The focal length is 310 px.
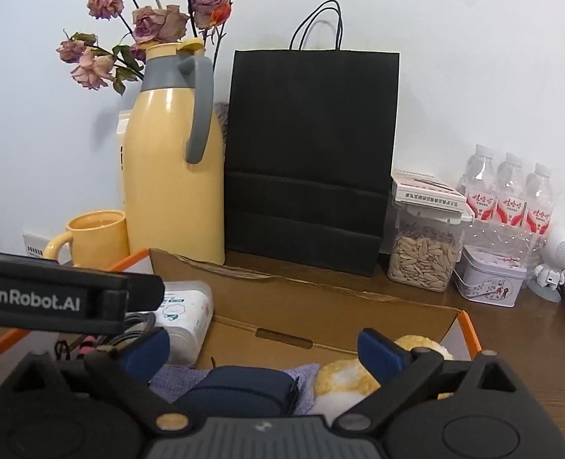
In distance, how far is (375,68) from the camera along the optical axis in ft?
1.20

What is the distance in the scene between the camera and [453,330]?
0.765 ft

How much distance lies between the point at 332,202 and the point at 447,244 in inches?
6.97

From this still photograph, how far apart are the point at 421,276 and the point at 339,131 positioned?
23.5 cm

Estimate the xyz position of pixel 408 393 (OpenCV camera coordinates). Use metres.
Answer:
(0.031, 0.039, 0.063)

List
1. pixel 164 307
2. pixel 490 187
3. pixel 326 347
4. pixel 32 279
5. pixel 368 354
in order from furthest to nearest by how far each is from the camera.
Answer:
pixel 490 187
pixel 326 347
pixel 164 307
pixel 368 354
pixel 32 279

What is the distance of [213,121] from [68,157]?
0.64m

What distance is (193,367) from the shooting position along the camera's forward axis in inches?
9.78

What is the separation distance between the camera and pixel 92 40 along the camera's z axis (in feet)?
1.42

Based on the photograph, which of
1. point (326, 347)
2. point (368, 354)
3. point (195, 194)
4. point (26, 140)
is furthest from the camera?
point (26, 140)

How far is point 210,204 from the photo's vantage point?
38.8 cm

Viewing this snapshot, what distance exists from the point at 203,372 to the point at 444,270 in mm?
349

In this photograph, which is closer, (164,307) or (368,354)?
(368,354)

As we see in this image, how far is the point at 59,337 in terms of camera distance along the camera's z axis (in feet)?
0.65

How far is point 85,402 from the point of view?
5.0 centimetres

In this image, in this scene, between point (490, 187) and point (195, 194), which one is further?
point (490, 187)

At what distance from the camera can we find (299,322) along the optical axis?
289 millimetres

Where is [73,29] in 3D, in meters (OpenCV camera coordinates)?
(-0.578, -0.598, 0.598)

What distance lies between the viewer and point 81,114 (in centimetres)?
67.1

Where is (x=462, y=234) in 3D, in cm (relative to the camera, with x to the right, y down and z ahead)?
(24.9, 0.1, 37.8)

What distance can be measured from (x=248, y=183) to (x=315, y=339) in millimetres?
273

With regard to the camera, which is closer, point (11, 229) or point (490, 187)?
point (490, 187)

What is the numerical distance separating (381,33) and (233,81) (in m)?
0.27
